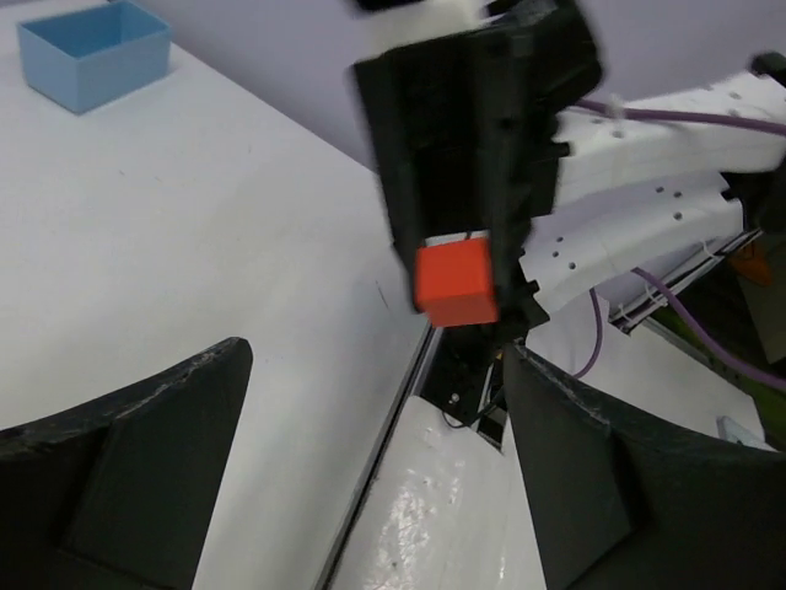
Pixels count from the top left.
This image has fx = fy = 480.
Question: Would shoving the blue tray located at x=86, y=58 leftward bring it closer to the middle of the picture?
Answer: no

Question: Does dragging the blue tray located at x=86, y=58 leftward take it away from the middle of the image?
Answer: yes

